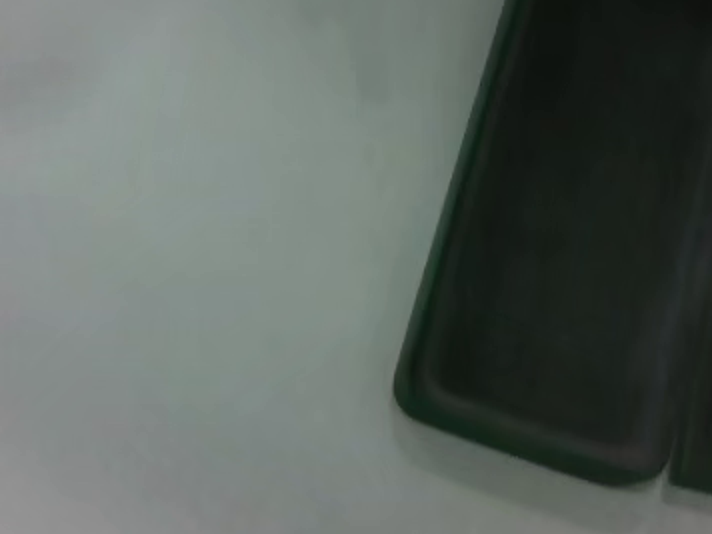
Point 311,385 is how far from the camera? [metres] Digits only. 0.285
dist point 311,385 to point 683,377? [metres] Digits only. 0.089
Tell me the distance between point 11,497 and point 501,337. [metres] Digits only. 0.117
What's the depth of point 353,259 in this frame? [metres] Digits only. 0.296
